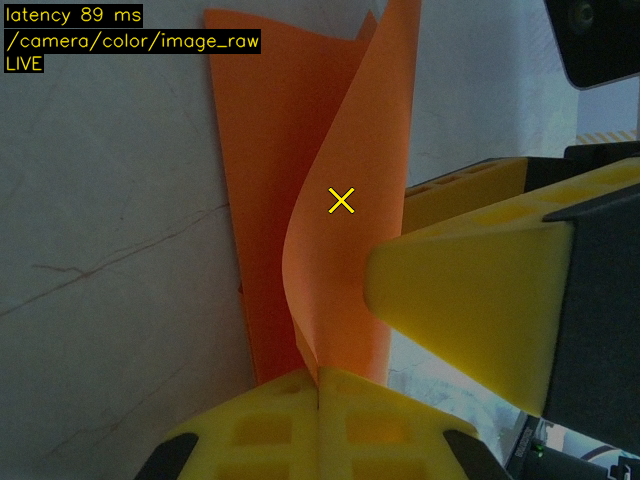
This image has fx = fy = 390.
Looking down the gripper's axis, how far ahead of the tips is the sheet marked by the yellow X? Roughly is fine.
2 centimeters

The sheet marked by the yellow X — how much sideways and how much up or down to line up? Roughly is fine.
Right by 1 centimeter, up by 4 centimeters

